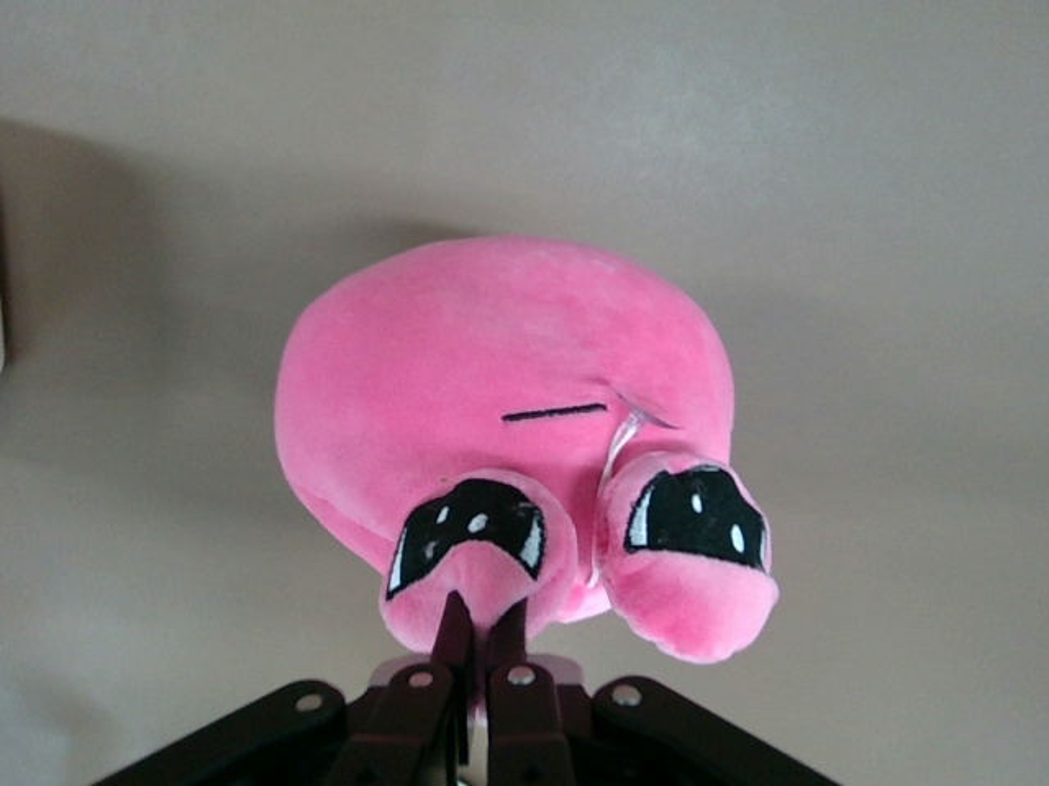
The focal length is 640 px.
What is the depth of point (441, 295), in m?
0.255
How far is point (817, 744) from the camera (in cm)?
59.8
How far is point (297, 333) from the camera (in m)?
0.292
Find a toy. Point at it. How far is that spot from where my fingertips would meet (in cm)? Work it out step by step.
Where the fingertips would meet: pixel (486, 626), depth ~ 16.4 cm
Toy: pixel (504, 408), depth ~ 21.5 cm
Ahead = object depth - fingertip depth = 21.5 - 16.4 = 5.1 cm
Right of the fingertips ~ 0.3 cm
Down from the fingertips ~ -5.5 cm
Straight-line distance = sqrt(ahead**2 + right**2 + down**2) = sqrt(5.1**2 + 0.3**2 + (-5.5)**2) = 7.5 cm
